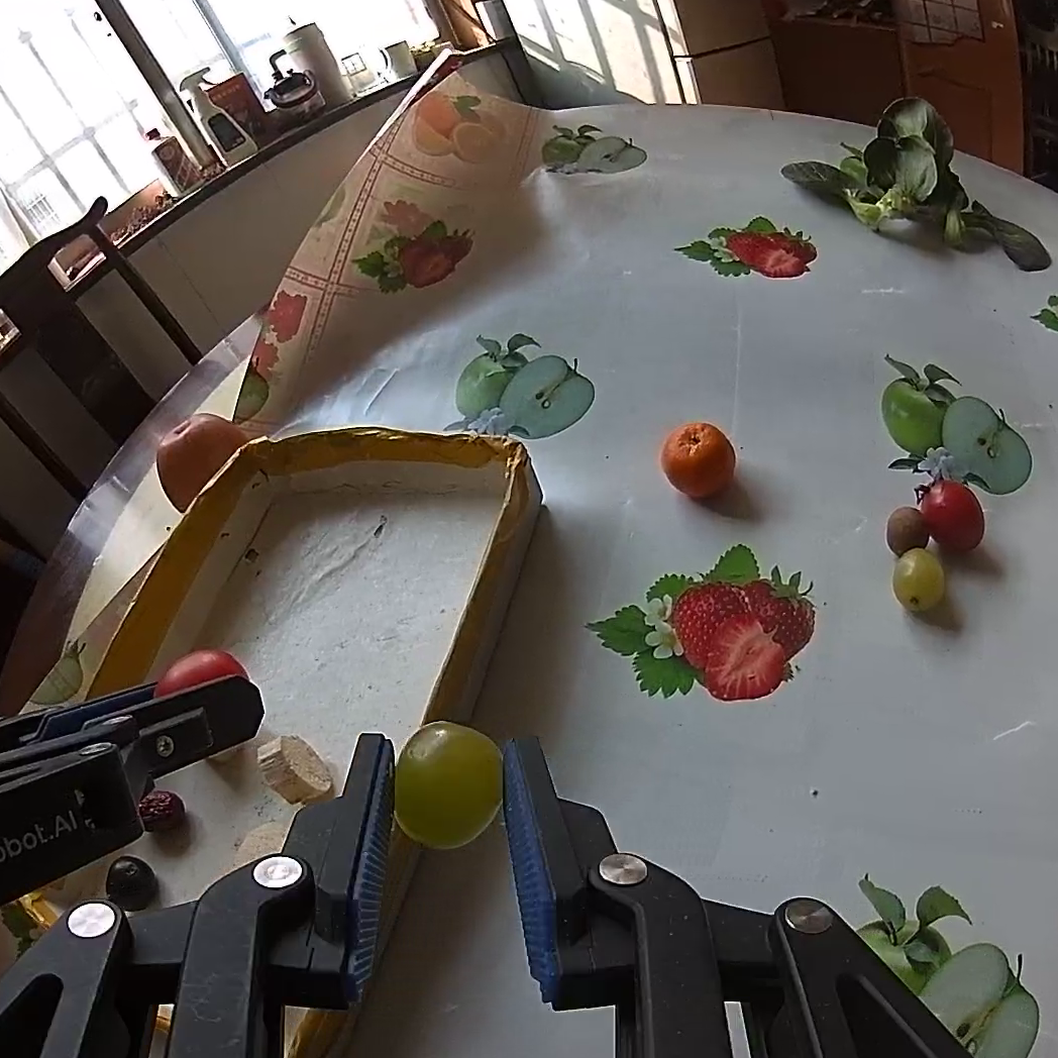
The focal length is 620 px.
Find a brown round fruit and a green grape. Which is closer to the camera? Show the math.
Brown round fruit: pixel (200, 446), depth: about 38.4 cm
Green grape: pixel (446, 774), depth: about 11.9 cm
Comparison: 11.9 < 38.4
Answer: green grape
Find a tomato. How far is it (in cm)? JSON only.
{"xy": [205, 665], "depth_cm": 17.5}
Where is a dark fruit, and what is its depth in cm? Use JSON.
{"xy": [132, 884], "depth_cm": 24.2}
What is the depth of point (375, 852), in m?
0.091
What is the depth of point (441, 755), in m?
0.122
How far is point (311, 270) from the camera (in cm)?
43.0
